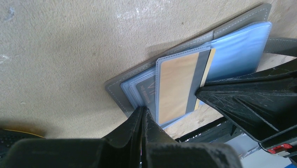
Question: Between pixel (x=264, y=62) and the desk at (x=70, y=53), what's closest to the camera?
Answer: desk at (x=70, y=53)

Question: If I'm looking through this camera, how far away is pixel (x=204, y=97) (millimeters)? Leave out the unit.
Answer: 159

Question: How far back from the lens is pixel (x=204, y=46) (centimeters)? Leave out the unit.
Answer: 12.9

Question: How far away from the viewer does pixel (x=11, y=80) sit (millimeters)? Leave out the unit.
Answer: 92

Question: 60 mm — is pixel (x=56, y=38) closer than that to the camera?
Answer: No

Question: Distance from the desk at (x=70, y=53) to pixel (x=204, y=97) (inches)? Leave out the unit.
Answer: 5.1

